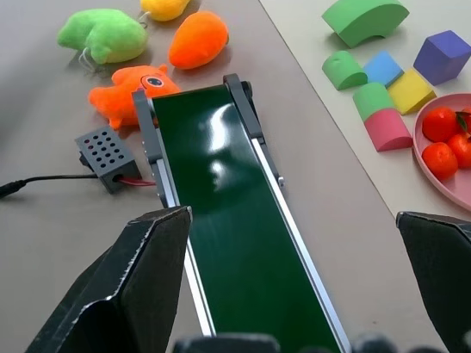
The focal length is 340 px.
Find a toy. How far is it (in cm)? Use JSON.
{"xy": [201, 37], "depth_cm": 43.3}
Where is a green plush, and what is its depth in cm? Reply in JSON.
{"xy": [114, 37], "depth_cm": 41.4}
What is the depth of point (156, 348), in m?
0.07
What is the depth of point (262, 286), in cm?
24.1
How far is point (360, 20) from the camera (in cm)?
47.5
